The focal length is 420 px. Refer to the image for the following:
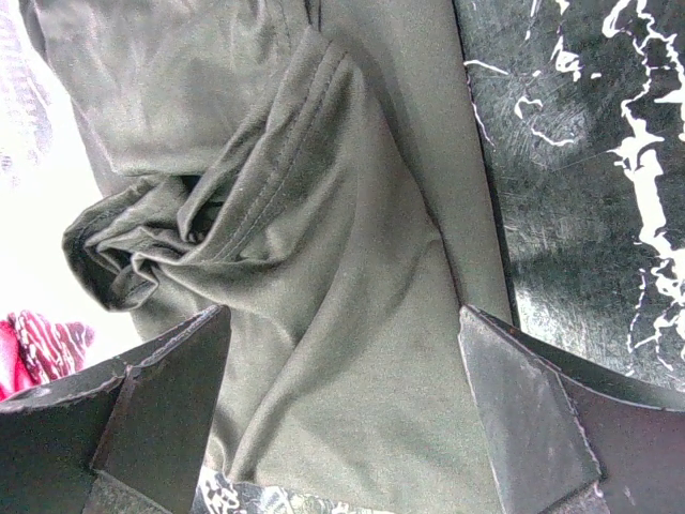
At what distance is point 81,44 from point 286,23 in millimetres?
144

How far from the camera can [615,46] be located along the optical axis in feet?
0.417

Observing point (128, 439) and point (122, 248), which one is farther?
point (122, 248)

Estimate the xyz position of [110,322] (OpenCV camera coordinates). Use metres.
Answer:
(-0.203, 0.053, 0.357)

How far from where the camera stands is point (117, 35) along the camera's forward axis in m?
0.226

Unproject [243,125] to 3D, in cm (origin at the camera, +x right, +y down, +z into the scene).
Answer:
(-4.1, -5.3, 16.4)

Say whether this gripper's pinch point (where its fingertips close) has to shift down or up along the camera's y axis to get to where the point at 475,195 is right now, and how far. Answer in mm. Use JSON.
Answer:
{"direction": "up", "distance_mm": 45}

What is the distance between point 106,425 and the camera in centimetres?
7.4

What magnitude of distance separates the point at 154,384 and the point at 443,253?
0.115 meters

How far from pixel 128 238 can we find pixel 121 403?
0.541ft

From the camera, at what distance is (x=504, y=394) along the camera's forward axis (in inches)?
4.22

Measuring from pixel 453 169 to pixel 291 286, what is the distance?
0.088m

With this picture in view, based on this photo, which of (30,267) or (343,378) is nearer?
(343,378)

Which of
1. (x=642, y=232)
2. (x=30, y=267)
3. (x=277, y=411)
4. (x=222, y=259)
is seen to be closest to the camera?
(x=642, y=232)

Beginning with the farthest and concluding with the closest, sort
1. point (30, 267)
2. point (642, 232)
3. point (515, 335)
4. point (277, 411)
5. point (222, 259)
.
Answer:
point (30, 267)
point (277, 411)
point (222, 259)
point (642, 232)
point (515, 335)

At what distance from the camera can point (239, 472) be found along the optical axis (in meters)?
0.241

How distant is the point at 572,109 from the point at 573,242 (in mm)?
45

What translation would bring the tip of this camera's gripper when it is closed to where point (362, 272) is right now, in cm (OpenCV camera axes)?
(0.8, -1.5, 2.0)

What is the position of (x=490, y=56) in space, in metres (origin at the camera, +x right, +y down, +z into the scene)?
(0.051, -0.072, 0.146)

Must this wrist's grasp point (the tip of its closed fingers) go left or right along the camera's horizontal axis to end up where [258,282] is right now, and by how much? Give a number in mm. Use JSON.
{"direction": "left", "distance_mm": 40}

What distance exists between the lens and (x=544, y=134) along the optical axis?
0.144 m

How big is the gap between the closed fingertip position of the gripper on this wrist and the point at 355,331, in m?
0.037

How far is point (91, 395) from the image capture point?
0.241 ft

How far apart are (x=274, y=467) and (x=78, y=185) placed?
0.853 ft

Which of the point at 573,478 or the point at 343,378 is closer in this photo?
the point at 573,478

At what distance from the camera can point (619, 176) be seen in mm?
135

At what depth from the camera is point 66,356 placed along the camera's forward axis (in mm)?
432
